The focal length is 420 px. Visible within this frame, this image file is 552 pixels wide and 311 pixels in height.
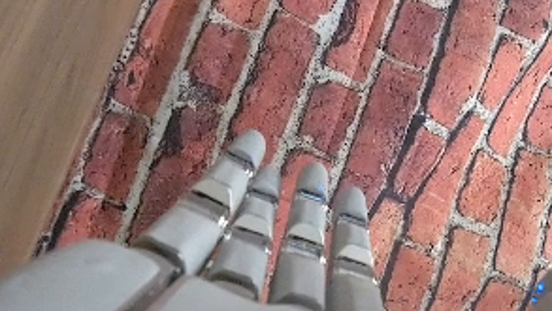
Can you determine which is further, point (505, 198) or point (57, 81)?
point (505, 198)

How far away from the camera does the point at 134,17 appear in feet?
1.76

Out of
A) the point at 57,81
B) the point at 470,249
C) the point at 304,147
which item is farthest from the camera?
the point at 470,249

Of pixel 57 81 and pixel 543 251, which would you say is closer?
pixel 57 81

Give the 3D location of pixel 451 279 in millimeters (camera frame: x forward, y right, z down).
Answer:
(551, 249, 162)

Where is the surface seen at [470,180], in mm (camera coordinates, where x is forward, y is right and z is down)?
(583, 286, 33)

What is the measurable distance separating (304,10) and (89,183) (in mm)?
320

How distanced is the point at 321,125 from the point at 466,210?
0.825 feet

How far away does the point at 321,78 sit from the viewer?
0.52 meters

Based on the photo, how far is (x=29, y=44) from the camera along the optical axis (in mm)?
345

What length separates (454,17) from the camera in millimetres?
546

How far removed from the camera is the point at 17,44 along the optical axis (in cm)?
33.0

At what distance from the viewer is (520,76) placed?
55.8 cm

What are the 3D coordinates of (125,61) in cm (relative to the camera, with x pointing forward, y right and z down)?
(53.9, -17.2, -9.9)

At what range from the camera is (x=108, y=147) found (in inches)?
20.85

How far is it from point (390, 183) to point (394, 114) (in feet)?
0.27

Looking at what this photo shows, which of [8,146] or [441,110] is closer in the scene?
[8,146]

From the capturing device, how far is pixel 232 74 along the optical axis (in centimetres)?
52.7

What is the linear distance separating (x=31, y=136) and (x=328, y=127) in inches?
11.60

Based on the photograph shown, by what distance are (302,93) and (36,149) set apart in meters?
0.28

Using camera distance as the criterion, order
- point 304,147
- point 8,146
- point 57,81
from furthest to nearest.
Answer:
point 304,147 → point 57,81 → point 8,146

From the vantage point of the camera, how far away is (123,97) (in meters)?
0.54

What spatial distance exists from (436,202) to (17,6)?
49.5cm
